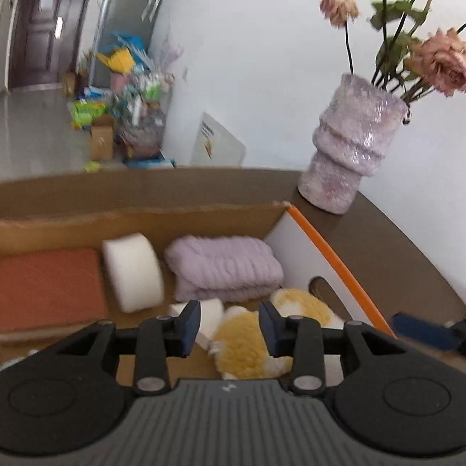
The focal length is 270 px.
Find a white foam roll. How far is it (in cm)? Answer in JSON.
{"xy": [131, 262], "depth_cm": 18.0}
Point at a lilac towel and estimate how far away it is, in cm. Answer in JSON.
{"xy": [237, 269], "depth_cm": 22.9}
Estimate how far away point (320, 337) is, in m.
0.084
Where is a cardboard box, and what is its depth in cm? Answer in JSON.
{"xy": [304, 256], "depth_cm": 26.0}
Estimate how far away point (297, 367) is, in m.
0.066
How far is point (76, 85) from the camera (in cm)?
251.5
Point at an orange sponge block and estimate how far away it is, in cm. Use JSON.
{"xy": [46, 295], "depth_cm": 16.1}
